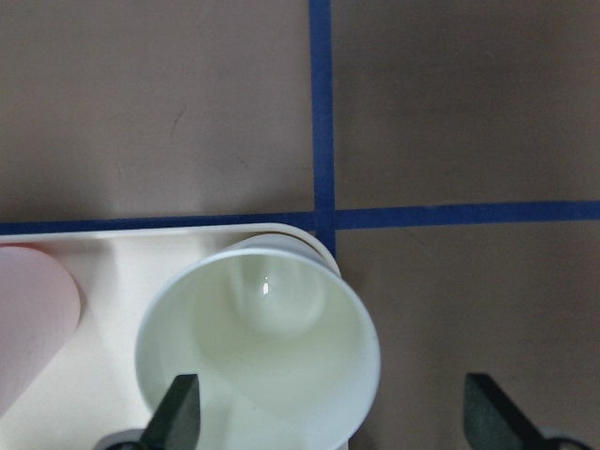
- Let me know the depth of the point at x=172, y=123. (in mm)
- 208 mm
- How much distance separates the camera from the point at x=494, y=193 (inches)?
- 8.4 in
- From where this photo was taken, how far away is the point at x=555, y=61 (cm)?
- 20.4 cm
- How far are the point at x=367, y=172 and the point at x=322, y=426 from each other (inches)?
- 4.5 in
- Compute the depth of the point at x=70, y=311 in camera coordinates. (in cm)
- 20.6 cm
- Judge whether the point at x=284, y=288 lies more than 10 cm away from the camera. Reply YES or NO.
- YES
